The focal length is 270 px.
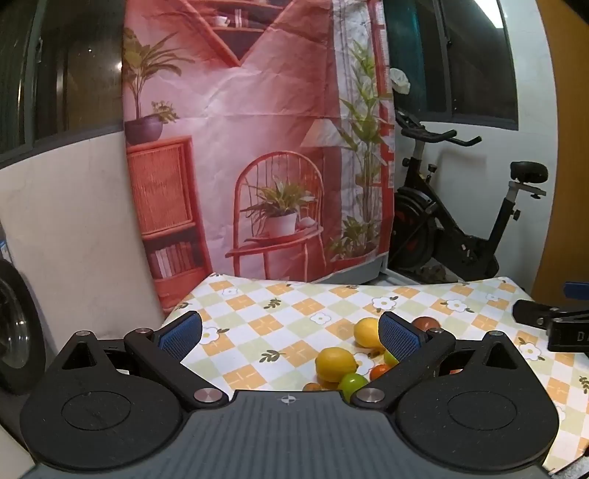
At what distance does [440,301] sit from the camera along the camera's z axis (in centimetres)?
58.5

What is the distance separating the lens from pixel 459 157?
1362 millimetres

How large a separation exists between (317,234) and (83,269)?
1073 millimetres

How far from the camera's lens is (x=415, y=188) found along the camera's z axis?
142.5 cm

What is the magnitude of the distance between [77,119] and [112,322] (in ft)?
3.149

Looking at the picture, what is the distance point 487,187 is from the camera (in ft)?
4.079

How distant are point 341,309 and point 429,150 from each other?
1448mm

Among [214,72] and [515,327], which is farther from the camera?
[214,72]

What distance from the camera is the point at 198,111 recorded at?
79.1 cm

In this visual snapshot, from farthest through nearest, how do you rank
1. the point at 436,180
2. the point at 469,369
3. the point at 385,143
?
the point at 436,180
the point at 385,143
the point at 469,369

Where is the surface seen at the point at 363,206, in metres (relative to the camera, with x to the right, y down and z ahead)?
(0.373, -0.215, 1.343)

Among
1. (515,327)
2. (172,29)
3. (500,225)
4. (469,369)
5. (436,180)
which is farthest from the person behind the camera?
(436,180)

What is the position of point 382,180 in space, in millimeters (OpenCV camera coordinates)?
(496, -361, 1371)

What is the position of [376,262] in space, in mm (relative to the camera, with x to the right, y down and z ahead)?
(500, 80, 1528)

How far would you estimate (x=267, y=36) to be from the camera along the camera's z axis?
0.812 meters

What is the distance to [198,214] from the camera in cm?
90.4

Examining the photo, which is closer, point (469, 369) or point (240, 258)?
point (469, 369)

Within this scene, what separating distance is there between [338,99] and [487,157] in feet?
3.039

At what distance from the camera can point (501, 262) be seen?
1.262m

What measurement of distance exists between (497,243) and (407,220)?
0.554m

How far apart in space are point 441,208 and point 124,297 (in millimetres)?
1657

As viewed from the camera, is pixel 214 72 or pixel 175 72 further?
pixel 214 72

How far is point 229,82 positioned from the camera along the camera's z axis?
812 mm
